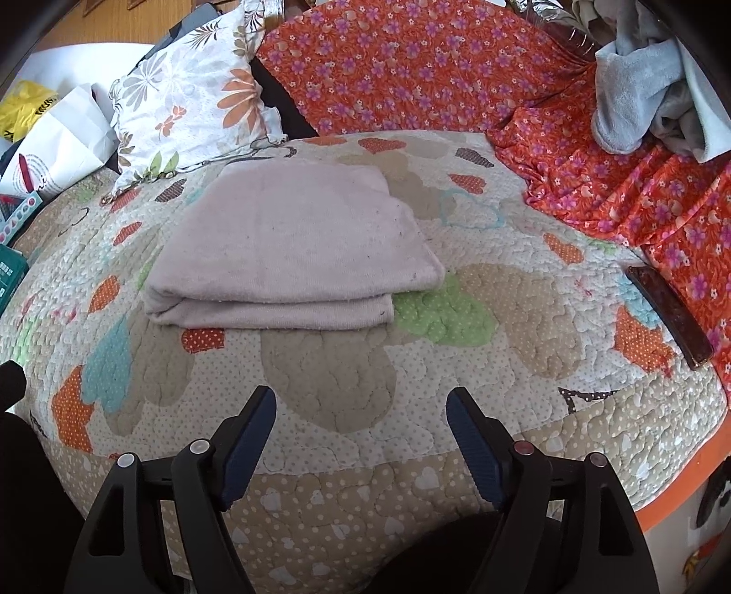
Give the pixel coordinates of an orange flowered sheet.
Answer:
(457,69)

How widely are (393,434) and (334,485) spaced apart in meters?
0.045

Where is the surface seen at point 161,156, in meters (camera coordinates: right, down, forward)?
(-0.423, -0.338, 0.415)

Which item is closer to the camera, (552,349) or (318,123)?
(552,349)

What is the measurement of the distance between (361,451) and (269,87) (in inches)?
26.41

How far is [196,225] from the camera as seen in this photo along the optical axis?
0.680 ft

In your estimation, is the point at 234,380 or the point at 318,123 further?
the point at 318,123

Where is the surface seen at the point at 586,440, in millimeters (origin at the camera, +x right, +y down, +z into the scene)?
(155, 86, 132)

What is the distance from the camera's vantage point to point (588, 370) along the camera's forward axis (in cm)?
16.3

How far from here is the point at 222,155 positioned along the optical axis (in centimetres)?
45.5

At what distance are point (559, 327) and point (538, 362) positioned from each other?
47mm

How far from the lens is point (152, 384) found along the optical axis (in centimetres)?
16.2

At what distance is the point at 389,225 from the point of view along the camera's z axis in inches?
8.70

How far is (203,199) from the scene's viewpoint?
0.235m

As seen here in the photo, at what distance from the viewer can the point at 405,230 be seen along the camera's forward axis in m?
0.216

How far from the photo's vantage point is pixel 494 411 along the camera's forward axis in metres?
0.154

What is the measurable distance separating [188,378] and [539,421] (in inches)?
9.38

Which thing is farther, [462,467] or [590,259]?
[590,259]
